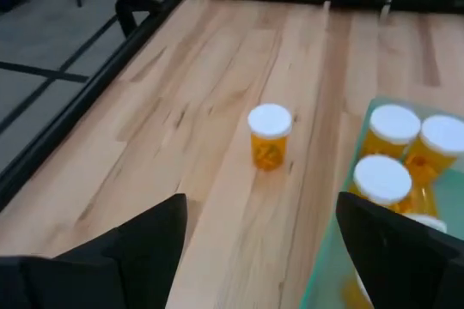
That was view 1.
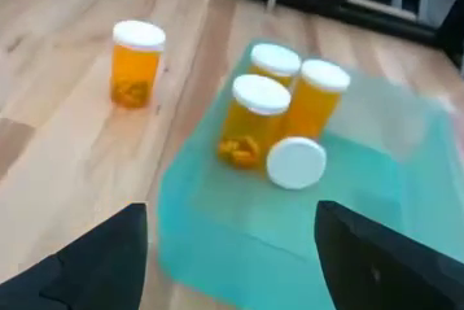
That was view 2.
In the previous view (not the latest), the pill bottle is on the right.
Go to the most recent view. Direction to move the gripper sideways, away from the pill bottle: right.
